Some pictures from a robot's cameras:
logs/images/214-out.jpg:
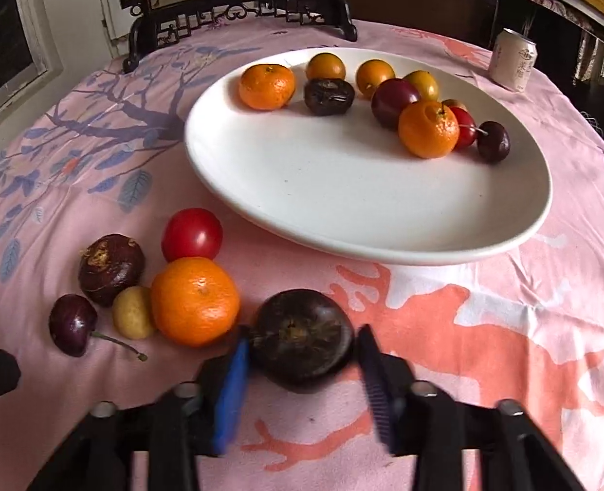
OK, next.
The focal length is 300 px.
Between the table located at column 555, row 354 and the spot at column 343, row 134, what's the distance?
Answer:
About 19.7 cm
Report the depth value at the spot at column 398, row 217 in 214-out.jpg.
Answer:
About 15.8 cm
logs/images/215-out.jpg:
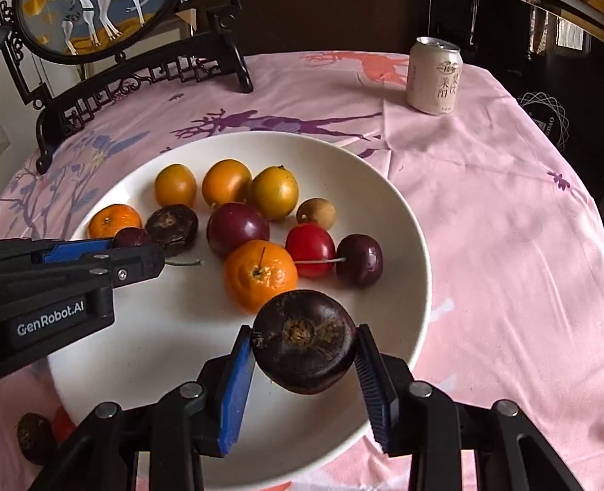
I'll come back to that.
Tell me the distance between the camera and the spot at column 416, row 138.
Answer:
About 27.3 cm
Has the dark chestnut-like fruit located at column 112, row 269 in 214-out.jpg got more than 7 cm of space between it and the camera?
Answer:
Yes
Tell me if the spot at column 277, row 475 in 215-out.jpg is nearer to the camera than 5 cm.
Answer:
No
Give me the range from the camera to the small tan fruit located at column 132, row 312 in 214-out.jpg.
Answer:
About 11.2 cm
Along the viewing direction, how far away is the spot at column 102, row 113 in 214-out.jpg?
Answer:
About 28.3 cm
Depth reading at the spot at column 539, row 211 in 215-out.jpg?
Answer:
About 20.2 cm
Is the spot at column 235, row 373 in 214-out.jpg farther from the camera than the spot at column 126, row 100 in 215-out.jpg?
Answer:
No
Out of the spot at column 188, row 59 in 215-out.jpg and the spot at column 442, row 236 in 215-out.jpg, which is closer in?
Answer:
The spot at column 442, row 236 in 215-out.jpg
